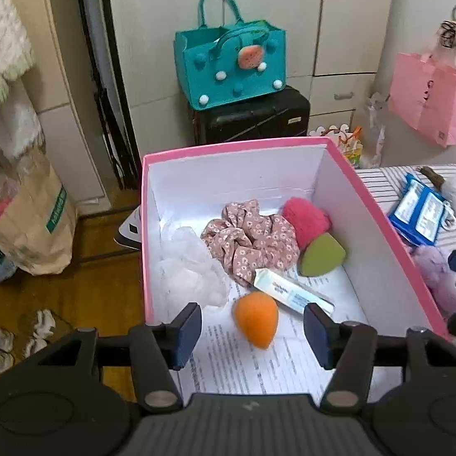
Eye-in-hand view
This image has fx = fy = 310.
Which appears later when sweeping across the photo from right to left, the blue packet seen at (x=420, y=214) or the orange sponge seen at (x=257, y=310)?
the orange sponge
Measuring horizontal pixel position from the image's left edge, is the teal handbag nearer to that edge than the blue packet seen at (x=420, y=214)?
yes
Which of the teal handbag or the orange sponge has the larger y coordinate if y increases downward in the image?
the orange sponge
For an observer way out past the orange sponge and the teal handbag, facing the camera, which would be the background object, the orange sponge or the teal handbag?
the orange sponge
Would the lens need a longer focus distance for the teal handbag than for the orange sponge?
yes
